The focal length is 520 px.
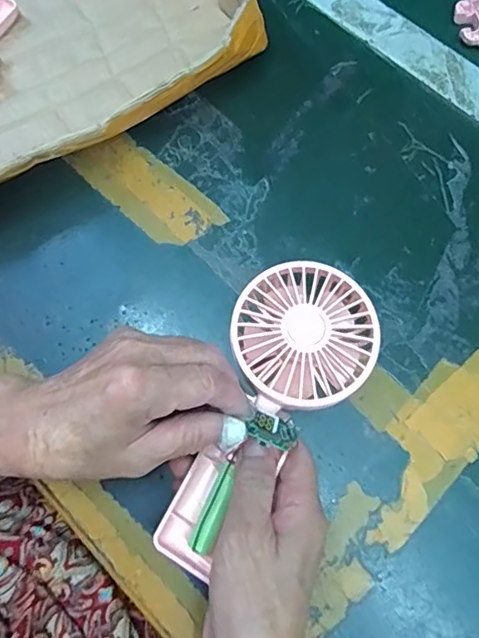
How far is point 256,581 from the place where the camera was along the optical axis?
259 millimetres

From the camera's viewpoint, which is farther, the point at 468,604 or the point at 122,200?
the point at 122,200

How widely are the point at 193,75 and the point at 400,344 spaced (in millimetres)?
230

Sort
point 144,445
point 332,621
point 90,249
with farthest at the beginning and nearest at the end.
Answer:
point 90,249
point 332,621
point 144,445

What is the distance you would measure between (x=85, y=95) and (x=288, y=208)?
0.18 meters

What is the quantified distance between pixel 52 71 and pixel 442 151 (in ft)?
1.03

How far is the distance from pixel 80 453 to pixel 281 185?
0.741ft

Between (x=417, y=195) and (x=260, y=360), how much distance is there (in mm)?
180

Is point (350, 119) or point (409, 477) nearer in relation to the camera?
point (409, 477)

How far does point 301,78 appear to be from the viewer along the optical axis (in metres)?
0.40

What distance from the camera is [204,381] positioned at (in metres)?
0.27

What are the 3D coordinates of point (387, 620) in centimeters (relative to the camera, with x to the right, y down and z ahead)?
(8.4, 16.8, 32.3)

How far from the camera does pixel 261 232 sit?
0.37m

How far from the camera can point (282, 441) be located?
28.7cm

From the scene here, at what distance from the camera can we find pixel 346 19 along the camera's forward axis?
406 millimetres

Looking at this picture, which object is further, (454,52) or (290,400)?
(454,52)

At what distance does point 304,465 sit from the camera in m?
0.31

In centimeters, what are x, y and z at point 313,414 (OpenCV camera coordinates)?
(4.8, 5.9, 34.7)

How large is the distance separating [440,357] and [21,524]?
285 mm

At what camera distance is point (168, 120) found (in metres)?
0.39

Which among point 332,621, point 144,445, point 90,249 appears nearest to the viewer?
point 144,445

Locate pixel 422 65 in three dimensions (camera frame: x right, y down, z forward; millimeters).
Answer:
(148, -203, 392)

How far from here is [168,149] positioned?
0.39m
